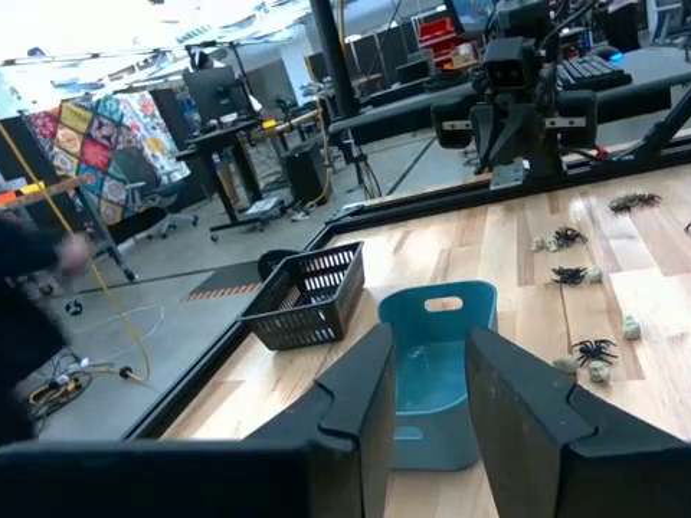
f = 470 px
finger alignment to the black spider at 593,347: 14.6 centimetres to the right, 12.6 centimetres down
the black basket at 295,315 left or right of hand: Left
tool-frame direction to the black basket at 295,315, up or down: Down
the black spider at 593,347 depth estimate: 35.4 centimetres
